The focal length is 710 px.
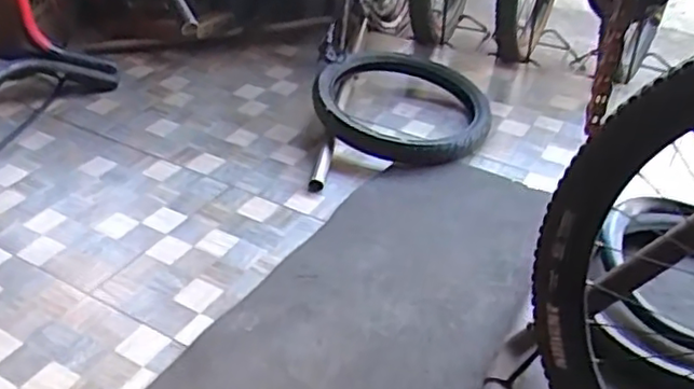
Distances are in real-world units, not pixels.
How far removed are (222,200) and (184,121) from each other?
0.386 m

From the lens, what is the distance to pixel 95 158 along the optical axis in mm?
1706

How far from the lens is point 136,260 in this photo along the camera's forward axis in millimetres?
1386

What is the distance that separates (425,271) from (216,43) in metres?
1.209

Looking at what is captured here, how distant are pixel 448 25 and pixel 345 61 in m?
0.713

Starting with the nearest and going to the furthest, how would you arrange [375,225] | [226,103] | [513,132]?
[375,225]
[513,132]
[226,103]

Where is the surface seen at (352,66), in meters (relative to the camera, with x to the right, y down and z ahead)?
(0.015, -0.344, 1.890)

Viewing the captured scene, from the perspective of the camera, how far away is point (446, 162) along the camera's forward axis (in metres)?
1.585

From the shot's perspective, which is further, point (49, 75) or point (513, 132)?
point (49, 75)

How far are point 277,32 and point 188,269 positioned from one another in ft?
3.390

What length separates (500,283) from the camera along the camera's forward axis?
1296 millimetres

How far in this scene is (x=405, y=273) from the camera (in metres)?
1.319

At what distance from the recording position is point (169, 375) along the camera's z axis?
3.804 ft

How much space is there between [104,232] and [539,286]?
3.046 feet

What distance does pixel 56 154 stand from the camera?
1.721 metres

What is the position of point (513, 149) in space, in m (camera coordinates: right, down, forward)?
(0.393, -0.107, 1.671)

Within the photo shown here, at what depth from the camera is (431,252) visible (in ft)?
4.428

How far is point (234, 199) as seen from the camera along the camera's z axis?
1.550 meters

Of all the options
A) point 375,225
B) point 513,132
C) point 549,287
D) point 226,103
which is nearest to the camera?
point 549,287

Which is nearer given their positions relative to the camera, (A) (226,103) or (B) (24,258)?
(B) (24,258)

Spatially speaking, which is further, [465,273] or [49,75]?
[49,75]

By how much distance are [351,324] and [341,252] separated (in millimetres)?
194

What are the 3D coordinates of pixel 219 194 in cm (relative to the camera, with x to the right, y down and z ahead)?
(-28.2, 0.0, 157.0)
